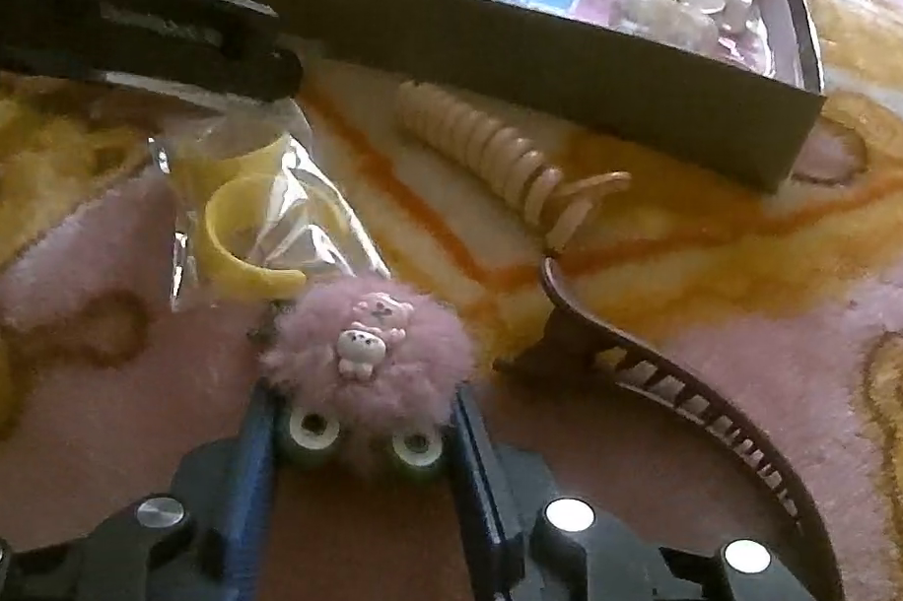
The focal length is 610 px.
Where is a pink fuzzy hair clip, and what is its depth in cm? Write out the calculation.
Location: (371, 360)
Edge pixels: (262, 363), (459, 384)
Span in pixels = √((459 − 262)² + (384 − 363)²) = 198 px
Actual span ≈ 3.6 cm
Depth = focal length × actual span ÷ span in pixels = 610 × 3.6 ÷ 198 = 11.1 cm
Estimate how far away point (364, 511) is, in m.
0.118
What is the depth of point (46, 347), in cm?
14.5
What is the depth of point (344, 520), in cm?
11.7
